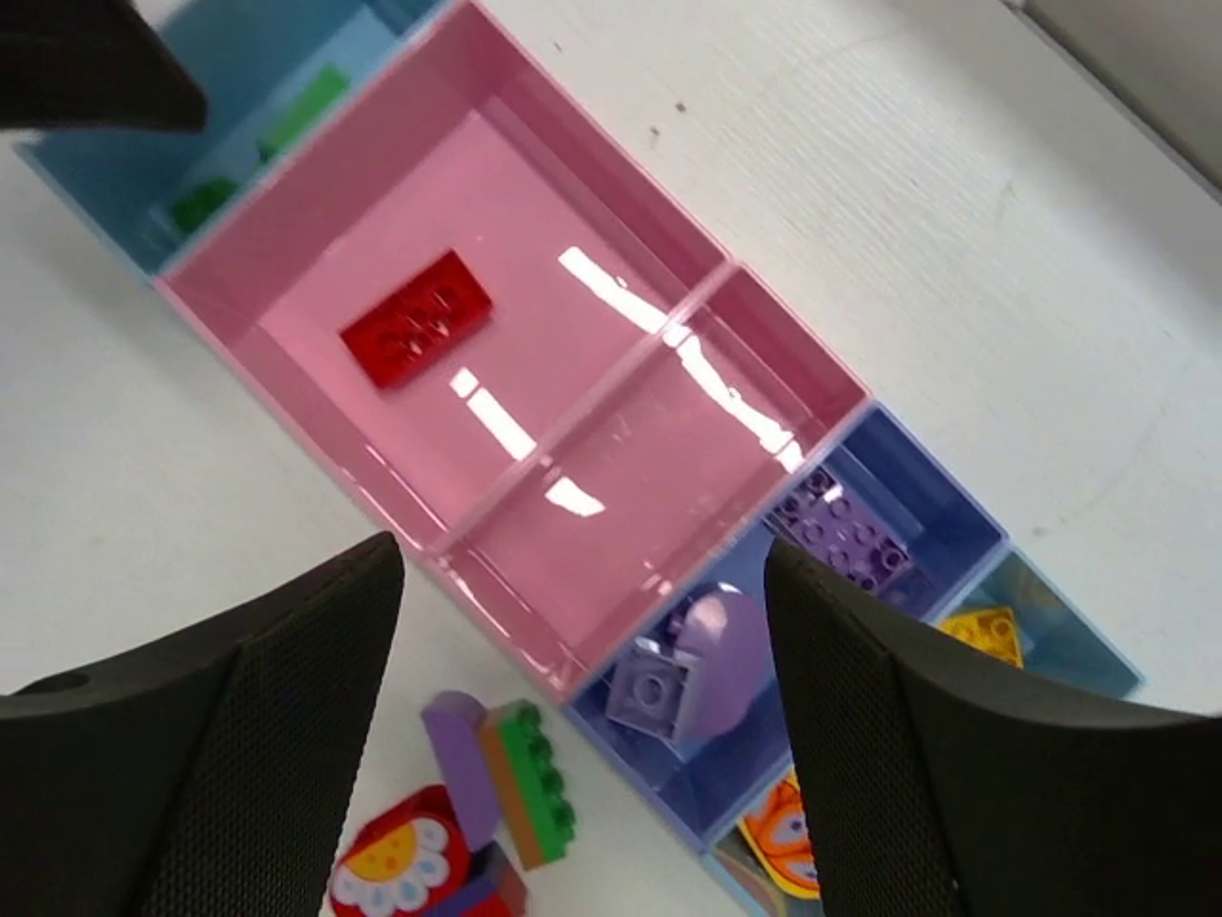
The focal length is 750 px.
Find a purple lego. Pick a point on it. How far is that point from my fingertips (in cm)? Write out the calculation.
Where the fingertips would meet: pixel (579, 553), depth ≈ 14.9 cm
Purple lego: pixel (655, 679), depth ≈ 29.8 cm
Forward = object depth − fingertip depth = 29.8 − 14.9 = 14.9 cm
Right of the fingertips ≈ 2.4 cm
Down from the fingertips ≈ 6.7 cm
Total distance = √(forward² + right² + down²) = √(14.9² + 2.4² + 6.7²) = 16.5 cm
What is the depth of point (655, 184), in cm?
28.9
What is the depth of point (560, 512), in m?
0.351
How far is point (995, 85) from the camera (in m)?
0.362
